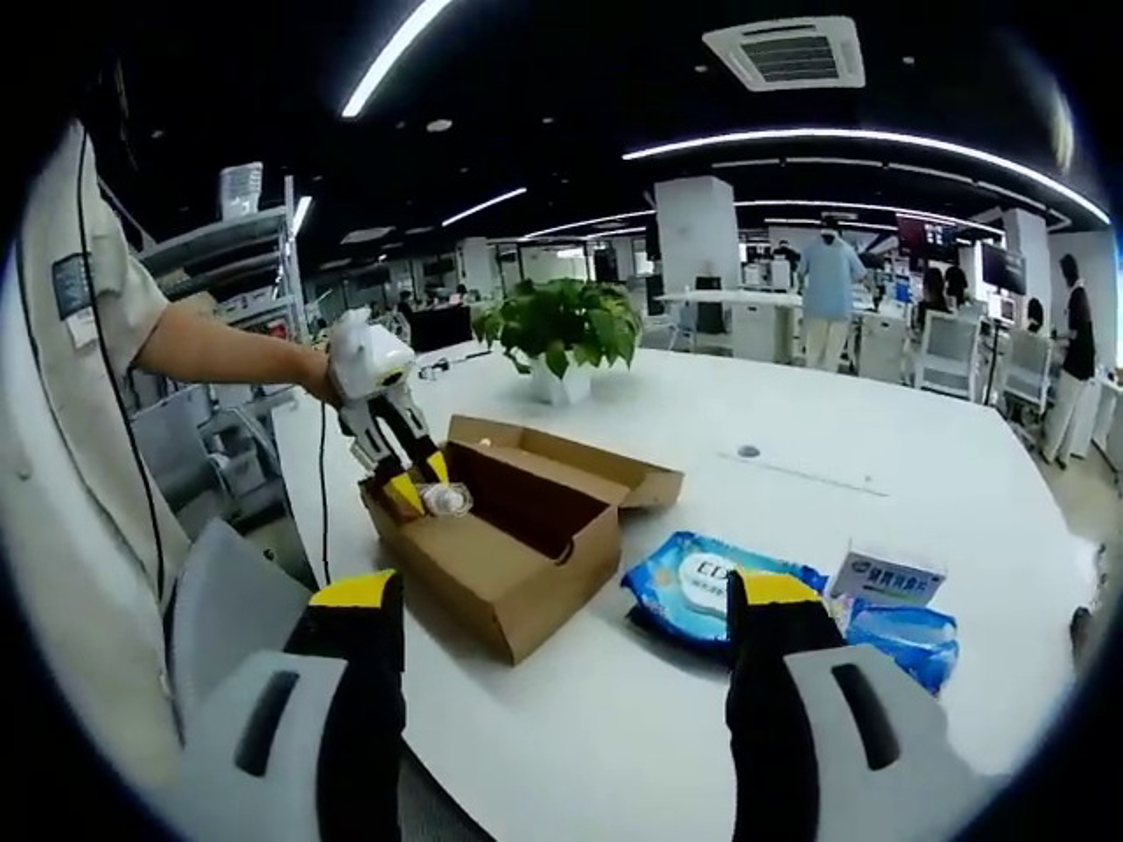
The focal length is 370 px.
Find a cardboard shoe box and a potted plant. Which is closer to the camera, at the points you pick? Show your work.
Cardboard shoe box: pixel (544, 570), depth ≈ 27.1 cm
Potted plant: pixel (567, 325), depth ≈ 75.9 cm
Depths: 27.1 < 75.9
Answer: cardboard shoe box
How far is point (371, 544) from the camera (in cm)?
43.6
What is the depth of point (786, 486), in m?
0.449
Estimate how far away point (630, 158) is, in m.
3.818
